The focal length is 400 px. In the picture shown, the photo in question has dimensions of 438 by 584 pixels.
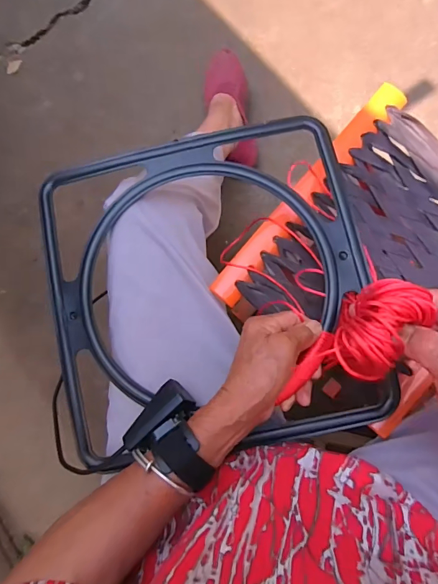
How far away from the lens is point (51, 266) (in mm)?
433

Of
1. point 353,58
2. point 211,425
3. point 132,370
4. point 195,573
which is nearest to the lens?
point 195,573

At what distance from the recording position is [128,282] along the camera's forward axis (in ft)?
1.40

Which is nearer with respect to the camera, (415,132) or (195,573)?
(195,573)

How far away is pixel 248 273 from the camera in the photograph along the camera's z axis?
18.25 inches

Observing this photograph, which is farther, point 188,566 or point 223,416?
point 223,416

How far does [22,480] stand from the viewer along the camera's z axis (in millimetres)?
812

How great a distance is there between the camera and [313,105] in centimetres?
82.5

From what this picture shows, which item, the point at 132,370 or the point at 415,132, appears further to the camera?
the point at 415,132

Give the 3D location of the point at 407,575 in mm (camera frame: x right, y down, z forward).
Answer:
(128, 193, 274)

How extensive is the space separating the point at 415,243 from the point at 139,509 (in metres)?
0.39

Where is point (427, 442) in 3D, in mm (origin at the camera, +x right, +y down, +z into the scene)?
(209, 152, 405)

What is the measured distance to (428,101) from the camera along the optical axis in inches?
32.13

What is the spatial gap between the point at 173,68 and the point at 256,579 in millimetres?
947

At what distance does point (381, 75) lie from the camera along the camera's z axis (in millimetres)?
832

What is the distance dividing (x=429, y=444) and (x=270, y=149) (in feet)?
1.97

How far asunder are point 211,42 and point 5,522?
1080 millimetres

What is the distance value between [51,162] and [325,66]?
621 millimetres

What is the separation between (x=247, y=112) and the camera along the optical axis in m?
0.80

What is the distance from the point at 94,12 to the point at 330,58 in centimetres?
54.6

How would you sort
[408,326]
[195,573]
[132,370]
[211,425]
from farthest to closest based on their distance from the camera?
[132,370], [211,425], [408,326], [195,573]

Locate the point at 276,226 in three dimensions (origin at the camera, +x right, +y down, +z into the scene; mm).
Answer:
(67, -76, 469)

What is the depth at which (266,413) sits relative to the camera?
35.4cm
